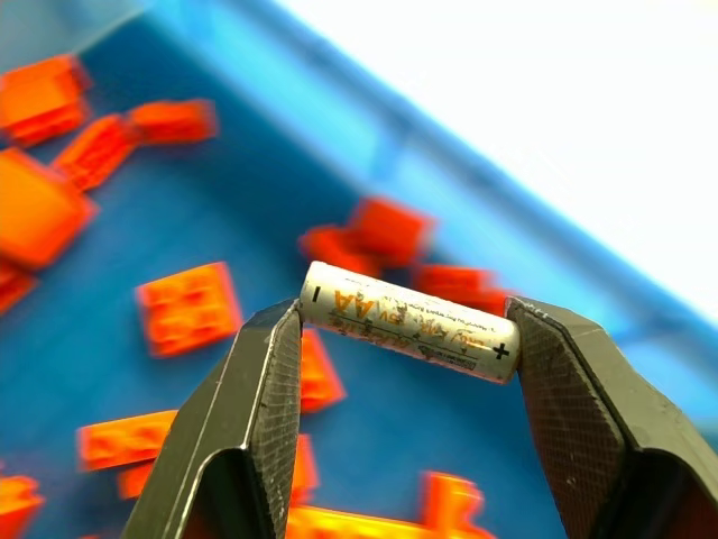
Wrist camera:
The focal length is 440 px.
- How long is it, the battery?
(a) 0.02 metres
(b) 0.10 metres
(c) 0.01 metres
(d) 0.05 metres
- (d)
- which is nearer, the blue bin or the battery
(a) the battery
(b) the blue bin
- (a)
